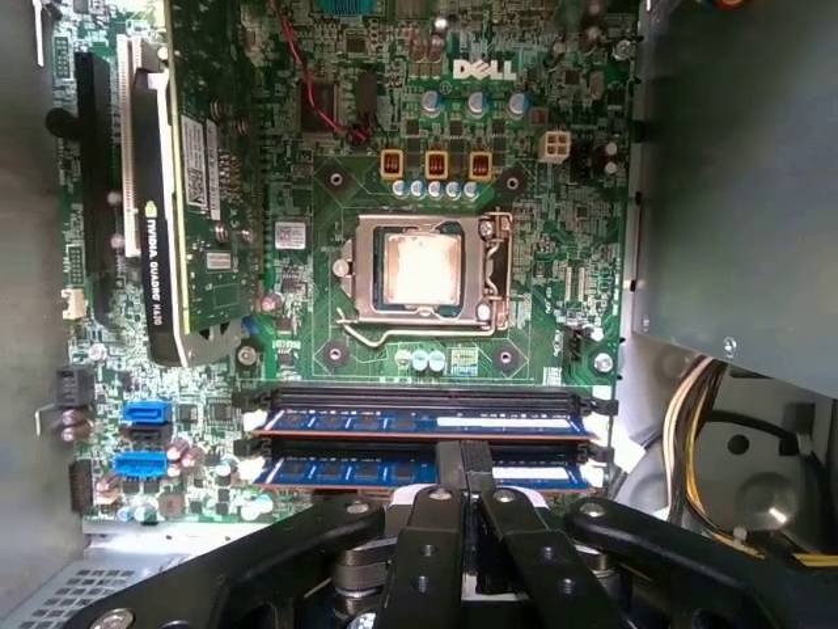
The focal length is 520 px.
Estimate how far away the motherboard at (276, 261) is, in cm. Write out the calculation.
Actual span ≈ 24.4 cm
Opposite edges: (64, 261), (622, 261)
Span in the image = 622 - 64 = 558 px
Depth = focal length · actual span / span in the image = 520 · 24.4 / 558 = 22.7 cm
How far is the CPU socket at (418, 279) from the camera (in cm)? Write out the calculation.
Actual span ≈ 7.3 cm
Opposite edges: (340, 281), (510, 278)
Span in the image = √((510 - 340)² + (281 - 278)²) = 170 px
Depth = focal length · actual span / span in the image = 520 · 7.3 / 170 = 22.3 cm
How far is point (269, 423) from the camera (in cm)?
21.2
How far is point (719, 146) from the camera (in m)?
0.169
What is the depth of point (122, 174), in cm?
21.1
